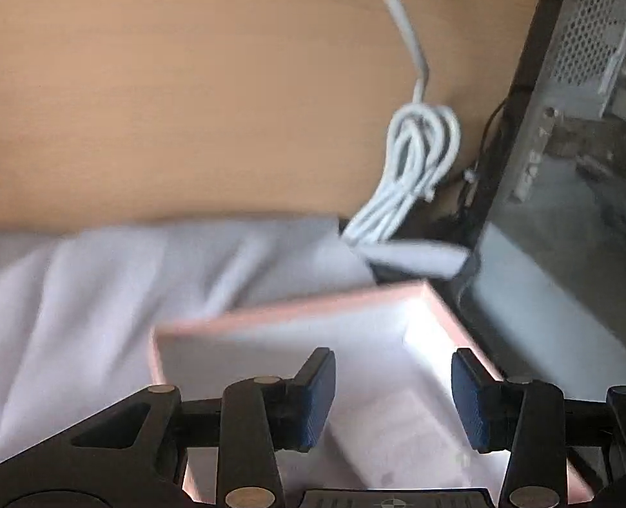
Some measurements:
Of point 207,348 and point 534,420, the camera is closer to point 534,420.
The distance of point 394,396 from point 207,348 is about 126mm.
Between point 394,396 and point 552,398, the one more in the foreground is point 552,398.
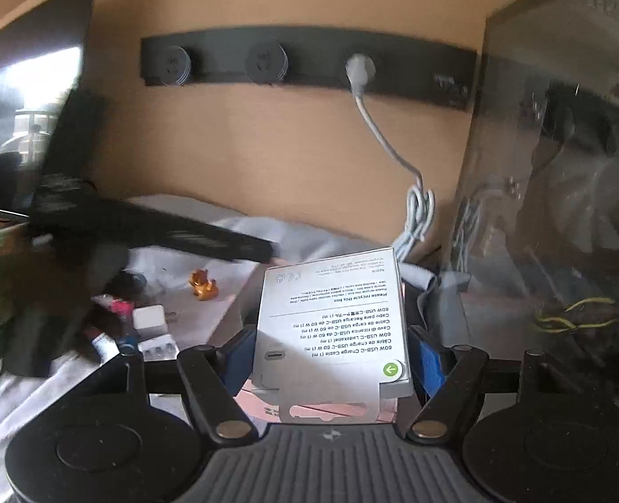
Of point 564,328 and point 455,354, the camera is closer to point 455,354.
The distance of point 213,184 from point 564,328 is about 501mm.
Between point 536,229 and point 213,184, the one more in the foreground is point 536,229.
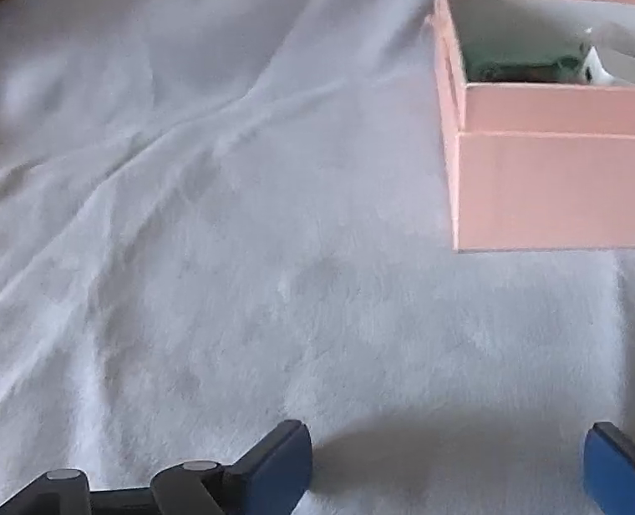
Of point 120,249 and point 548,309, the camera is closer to point 548,309.
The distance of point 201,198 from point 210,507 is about 213mm.
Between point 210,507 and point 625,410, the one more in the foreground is point 210,507.
